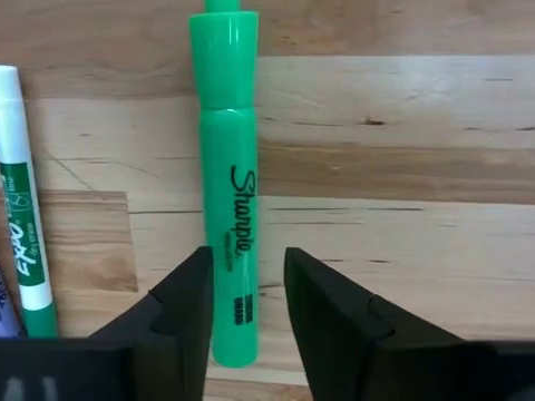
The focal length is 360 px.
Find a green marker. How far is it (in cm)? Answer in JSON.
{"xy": [224, 28], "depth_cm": 8.9}
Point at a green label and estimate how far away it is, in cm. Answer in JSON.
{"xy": [13, 172], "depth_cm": 11.9}
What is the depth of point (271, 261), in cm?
13.5
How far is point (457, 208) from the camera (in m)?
0.119
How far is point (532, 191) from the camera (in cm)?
11.4
